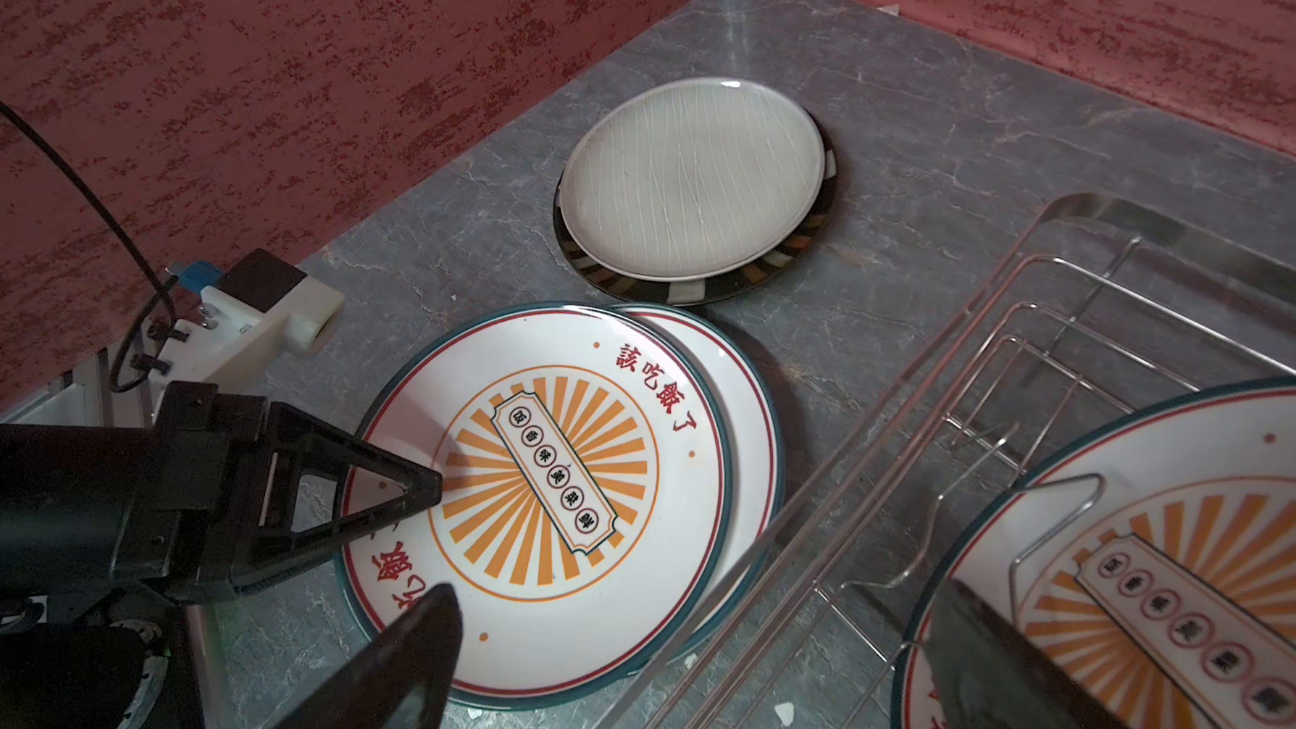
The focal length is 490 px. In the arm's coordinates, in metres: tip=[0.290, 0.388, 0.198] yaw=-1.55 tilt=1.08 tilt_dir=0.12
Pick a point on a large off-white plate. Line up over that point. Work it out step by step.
Large off-white plate: pixel (692, 177)
Spot straight below the gripper: (748, 662)
Gap right in the picture ≈ -0.017 m
Gap up in the picture ≈ 0.310 m
Picture right, in the arm's axes = (cos(yaw), sin(yaw)) = (cos(-1.55), sin(-1.55)) = (0.021, -1.000)
Picture up, in the arm's axes = (-sin(yaw), cos(yaw)) = (1.000, 0.021)
Move = gap right × picture right + gap up × picture up = -0.017 × (0.021, -1.000) + 0.310 × (1.000, 0.021) = (0.310, 0.024) m
New position = tip + move = (0.290, 0.388) + (0.310, 0.024) = (0.600, 0.412) m
Length of the move = √(0.310² + 0.024²) = 0.311 m
Already lined up (within 0.02 m)? 0.311 ≥ 0.02, so no
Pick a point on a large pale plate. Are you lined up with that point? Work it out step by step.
Large pale plate: pixel (567, 379)
Spot straight below the gripper: (748, 662)
Gap right in the picture ≈ -0.101 m
Gap up in the picture ≈ 0.144 m
Picture right, in the arm's axes = (cos(yaw), sin(yaw)) = (cos(-1.55), sin(-1.55)) = (0.021, -1.000)
Picture up, in the arm's axes = (-sin(yaw), cos(yaw)) = (1.000, 0.021)
Move = gap right × picture right + gap up × picture up = -0.101 × (0.021, -1.000) + 0.144 × (1.000, 0.021) = (0.142, 0.104) m
New position = tip + move = (0.290, 0.388) + (0.142, 0.104) = (0.432, 0.492) m
Length of the move = √(0.142² + 0.104²) = 0.176 m
Lined up (within 0.02 m)? 0.176 ≥ 0.02, so no
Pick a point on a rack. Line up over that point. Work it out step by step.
Rack: pixel (1123, 313)
Spot straight below the gripper: (748, 662)
Gap right in the picture ≈ 0.243 m
Gap up in the picture ≈ 0.165 m
Picture right, in the arm's axes = (cos(yaw), sin(yaw)) = (cos(-1.55), sin(-1.55)) = (0.021, -1.000)
Picture up, in the arm's axes = (-sin(yaw), cos(yaw)) = (1.000, 0.021)
Move = gap right × picture right + gap up × picture up = 0.243 × (0.021, -1.000) + 0.165 × (1.000, 0.021) = (0.170, -0.240) m
New position = tip + move = (0.290, 0.388) + (0.170, -0.240) = (0.460, 0.148) m
Length of the move = √(0.170² + (-0.240)²) = 0.294 m
Already lined up (within 0.02 m)? 0.294 ≥ 0.02, so no
